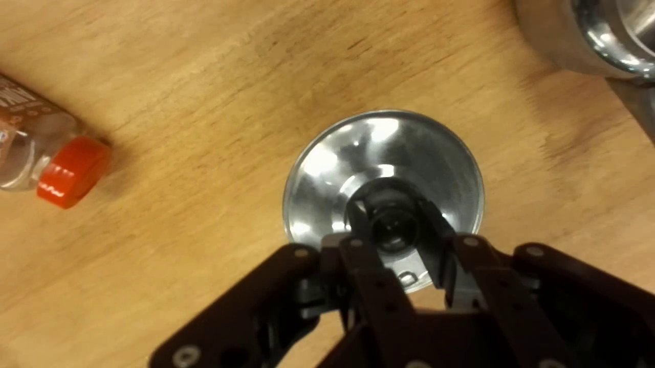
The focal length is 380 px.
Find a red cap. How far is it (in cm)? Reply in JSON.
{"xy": [75, 169], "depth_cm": 20.4}
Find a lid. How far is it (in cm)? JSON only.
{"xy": [387, 143], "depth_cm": 17.0}
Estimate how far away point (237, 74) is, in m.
0.226
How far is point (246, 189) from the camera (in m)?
0.255
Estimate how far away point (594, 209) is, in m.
0.275
